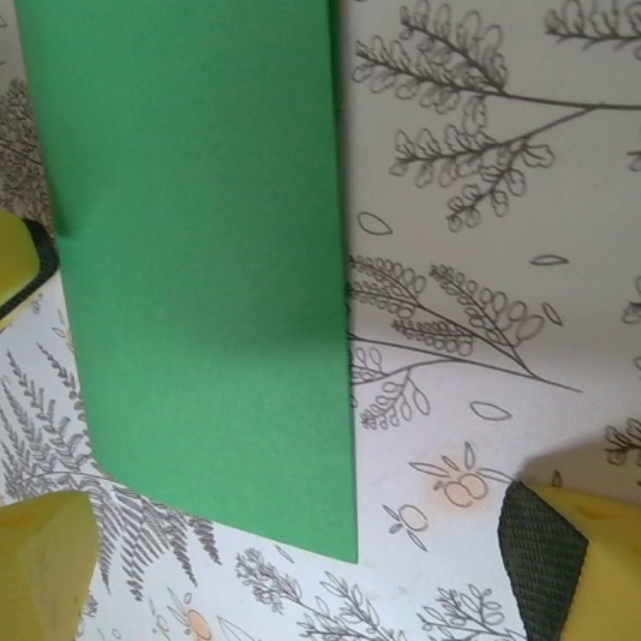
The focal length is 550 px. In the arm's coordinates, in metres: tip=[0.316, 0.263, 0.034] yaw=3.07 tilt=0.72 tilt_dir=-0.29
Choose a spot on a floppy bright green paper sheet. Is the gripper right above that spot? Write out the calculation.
Floppy bright green paper sheet: at (181, 79)
Where the gripper would land: (375, 454)
Error right in the picture ≈ -0.044 m
Error up in the picture ≈ 0.073 m
Picture right, in the arm's axes = (cos(yaw), sin(yaw)) = (cos(3.07), sin(3.07)) = (-0.997, 0.072)
Picture up, in the arm's axes = (-sin(yaw), cos(yaw)) = (-0.072, -0.997)
Move = error right * picture right + error up * picture up = -0.044 * (-0.997, 0.072) + 0.073 * (-0.072, -0.997) = (0.039, -0.076) m
Target = tip + move = (0.316, 0.263) + (0.039, -0.076) = (0.355, 0.187) m
Length of the move = sqrt(0.039^2 + (-0.076)^2) = 0.085 m
Lined up (within 0.02 m)? 0.085 >= 0.02, so no
